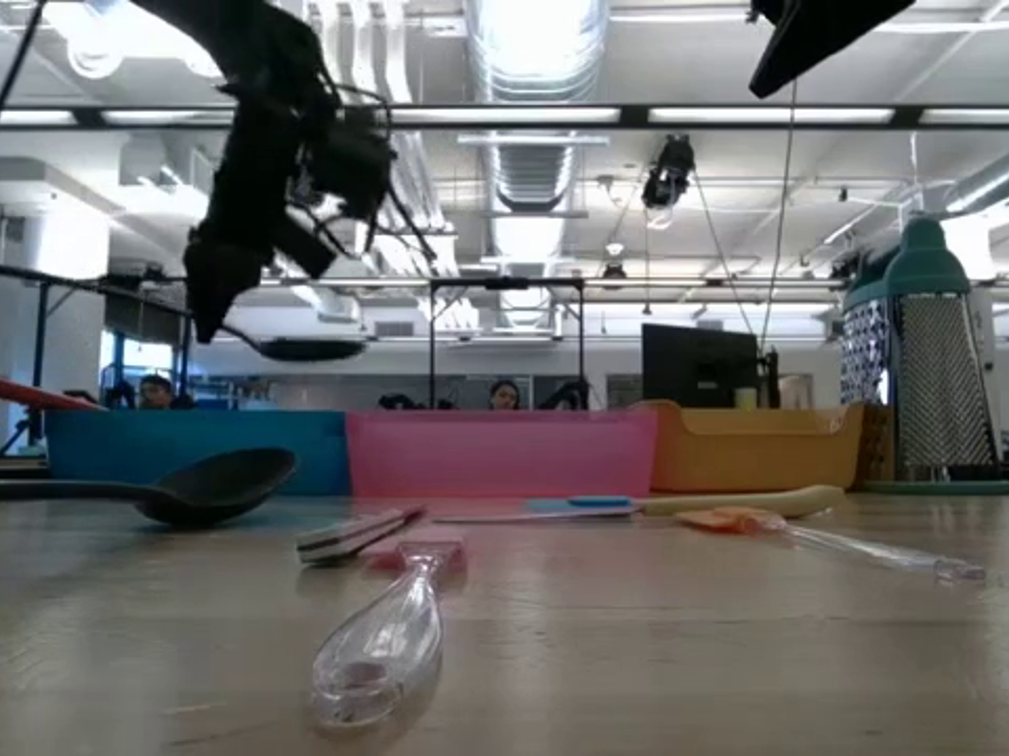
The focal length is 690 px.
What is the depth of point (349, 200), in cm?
61.1
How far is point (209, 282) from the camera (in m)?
0.58
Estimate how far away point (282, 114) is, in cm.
54.9
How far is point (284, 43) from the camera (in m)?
0.55
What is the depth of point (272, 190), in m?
0.56
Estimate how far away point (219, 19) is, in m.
0.54
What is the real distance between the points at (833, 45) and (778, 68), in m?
0.03
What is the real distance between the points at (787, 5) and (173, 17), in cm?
45.2
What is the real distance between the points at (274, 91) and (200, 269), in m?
0.18
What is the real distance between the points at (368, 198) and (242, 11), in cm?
17.0
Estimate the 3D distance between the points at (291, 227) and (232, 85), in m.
0.12
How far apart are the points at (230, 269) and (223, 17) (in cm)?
20.5
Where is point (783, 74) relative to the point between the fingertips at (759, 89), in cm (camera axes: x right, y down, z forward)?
0.9, -0.4, -0.9
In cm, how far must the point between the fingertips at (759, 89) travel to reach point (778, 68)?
1.4
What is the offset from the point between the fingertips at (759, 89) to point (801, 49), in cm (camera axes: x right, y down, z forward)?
1.7, -1.5, -1.5
